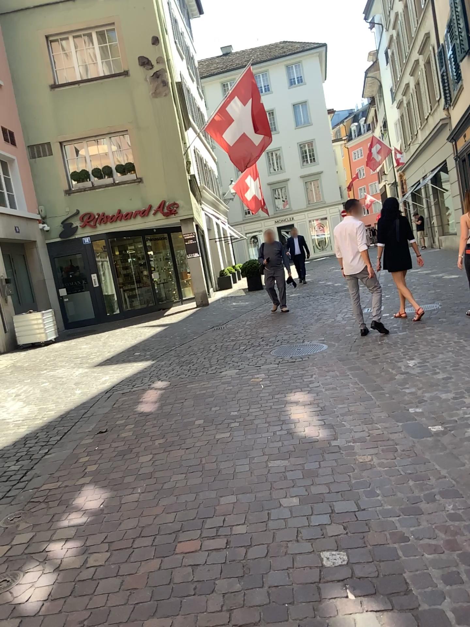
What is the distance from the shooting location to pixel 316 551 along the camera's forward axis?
2.29 m

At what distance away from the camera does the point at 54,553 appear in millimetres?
2662

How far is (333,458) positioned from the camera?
10.6 feet

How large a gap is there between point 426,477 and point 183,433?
1.95 meters

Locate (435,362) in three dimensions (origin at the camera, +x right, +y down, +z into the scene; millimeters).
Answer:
(1852, 471, 4844)

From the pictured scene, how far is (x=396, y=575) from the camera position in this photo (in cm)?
206

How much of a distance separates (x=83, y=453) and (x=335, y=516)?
90.1 inches

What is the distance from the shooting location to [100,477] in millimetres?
3537

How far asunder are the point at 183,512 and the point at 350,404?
1800 millimetres

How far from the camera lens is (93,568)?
2455mm

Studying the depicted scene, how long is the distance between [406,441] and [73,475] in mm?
2276

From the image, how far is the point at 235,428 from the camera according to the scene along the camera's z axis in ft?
13.2

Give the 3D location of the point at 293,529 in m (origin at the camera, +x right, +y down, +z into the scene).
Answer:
(0.28, 1.04, 2.50)

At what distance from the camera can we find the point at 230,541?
2.48 meters

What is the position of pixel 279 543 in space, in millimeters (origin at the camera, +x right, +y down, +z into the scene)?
(198, 1062, 2393)

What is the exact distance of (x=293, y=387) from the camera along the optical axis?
4820 millimetres
